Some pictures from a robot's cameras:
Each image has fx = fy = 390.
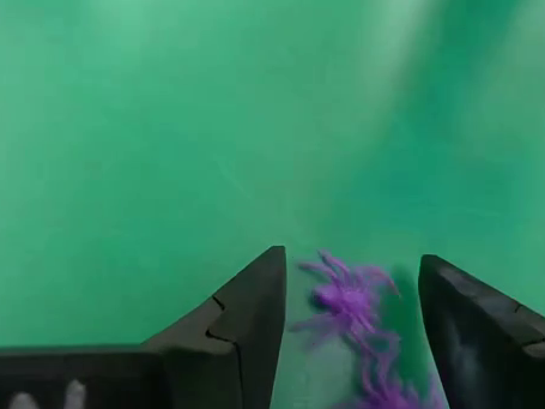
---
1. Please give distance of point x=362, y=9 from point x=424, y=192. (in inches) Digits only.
4
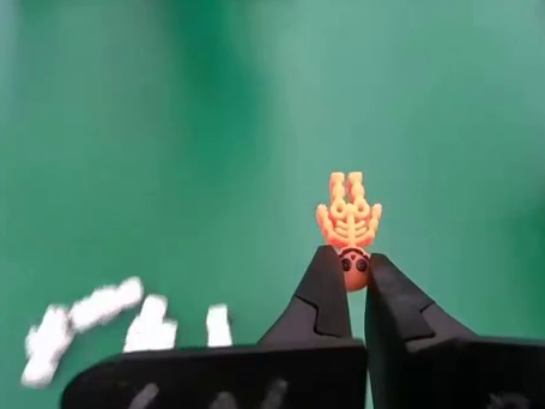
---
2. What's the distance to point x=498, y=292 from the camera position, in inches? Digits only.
9
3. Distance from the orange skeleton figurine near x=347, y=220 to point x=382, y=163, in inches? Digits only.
7
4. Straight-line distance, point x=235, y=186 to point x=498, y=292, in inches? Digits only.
7
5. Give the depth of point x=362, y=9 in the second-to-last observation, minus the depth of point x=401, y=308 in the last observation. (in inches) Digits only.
5
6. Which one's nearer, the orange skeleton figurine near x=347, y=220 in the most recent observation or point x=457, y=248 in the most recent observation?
orange skeleton figurine near x=347, y=220 in the most recent observation
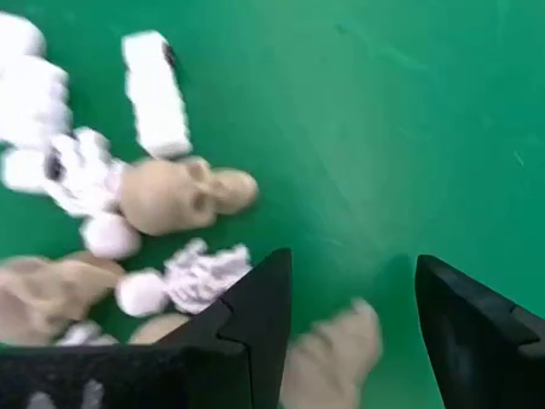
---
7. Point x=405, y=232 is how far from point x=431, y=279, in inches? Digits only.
1
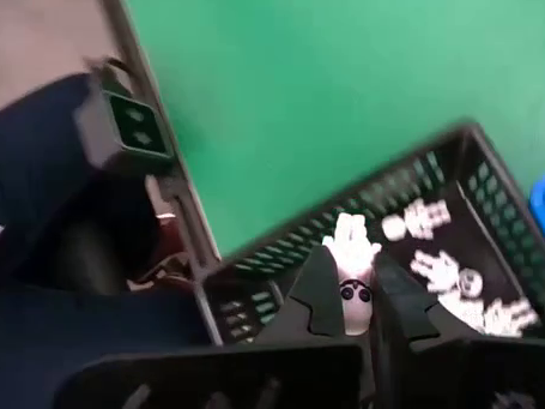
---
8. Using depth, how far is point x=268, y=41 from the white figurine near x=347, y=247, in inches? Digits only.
8
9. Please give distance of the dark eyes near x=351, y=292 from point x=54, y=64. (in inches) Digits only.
74
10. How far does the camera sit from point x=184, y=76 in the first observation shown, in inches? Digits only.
6
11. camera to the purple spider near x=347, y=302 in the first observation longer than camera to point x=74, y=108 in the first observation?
No
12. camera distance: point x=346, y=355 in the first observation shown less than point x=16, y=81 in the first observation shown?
Yes
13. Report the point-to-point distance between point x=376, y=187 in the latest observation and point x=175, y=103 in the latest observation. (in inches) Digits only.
7
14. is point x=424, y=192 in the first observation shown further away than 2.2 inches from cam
Yes
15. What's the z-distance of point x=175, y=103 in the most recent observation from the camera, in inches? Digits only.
12
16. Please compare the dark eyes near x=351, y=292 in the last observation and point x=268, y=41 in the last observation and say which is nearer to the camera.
dark eyes near x=351, y=292 in the last observation
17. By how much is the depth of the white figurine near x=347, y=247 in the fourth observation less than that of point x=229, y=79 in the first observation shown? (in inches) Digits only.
2
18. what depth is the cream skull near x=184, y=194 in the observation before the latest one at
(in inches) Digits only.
4
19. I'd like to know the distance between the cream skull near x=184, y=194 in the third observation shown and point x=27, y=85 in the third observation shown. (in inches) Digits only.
2
